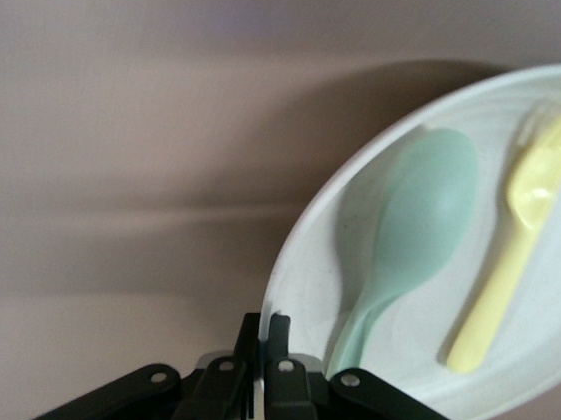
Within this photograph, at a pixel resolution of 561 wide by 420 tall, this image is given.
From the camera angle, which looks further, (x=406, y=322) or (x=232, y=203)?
(x=406, y=322)

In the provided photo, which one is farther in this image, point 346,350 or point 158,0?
point 346,350

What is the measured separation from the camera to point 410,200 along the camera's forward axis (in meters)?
0.150

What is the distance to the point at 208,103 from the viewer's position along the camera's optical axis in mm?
146

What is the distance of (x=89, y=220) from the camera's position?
0.563 ft

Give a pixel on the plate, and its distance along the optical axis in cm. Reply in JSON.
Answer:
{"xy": [312, 262], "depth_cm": 15.8}

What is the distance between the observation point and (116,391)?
10.5cm

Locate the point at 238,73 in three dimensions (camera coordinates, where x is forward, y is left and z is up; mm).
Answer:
(141, 15, 50)

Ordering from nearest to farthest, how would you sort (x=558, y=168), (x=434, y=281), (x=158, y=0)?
(x=158, y=0) < (x=558, y=168) < (x=434, y=281)

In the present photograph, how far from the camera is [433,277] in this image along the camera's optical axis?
0.182 m

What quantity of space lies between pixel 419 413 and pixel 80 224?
0.151m

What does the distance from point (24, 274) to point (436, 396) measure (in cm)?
22.6

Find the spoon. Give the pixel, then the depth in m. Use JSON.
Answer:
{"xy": [407, 222], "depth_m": 0.154}

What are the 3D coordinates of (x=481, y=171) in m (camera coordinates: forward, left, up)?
(0.156, -0.083, 0.016)

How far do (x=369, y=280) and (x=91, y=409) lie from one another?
114 millimetres

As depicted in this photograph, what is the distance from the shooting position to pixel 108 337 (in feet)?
0.695

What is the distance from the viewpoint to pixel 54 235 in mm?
175

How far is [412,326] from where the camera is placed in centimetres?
19.4

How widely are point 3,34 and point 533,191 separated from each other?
0.209 meters
